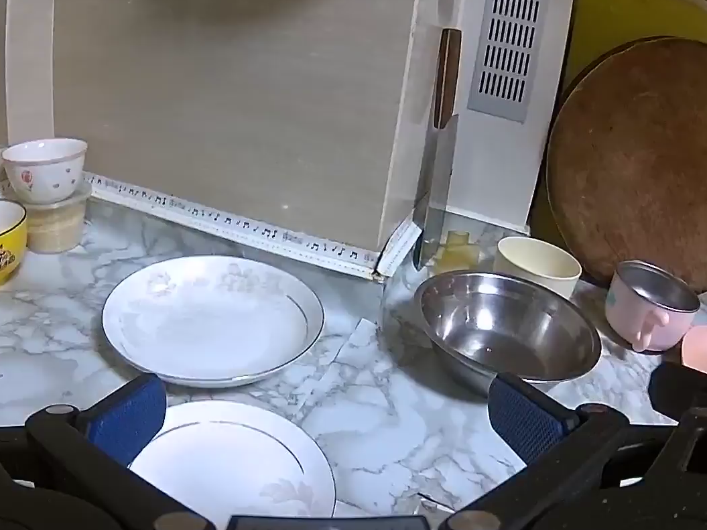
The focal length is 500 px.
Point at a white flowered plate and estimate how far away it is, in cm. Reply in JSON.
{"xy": [201, 319], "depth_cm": 47.7}
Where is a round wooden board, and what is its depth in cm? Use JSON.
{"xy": [667, 162], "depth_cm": 54.7}
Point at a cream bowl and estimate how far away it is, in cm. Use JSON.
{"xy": [45, 171], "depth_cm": 50.0}
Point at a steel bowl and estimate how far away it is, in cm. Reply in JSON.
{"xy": [488, 325], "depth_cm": 52.4}
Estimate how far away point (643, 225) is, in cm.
59.5
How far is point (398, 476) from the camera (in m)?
0.341
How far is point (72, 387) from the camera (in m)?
0.372
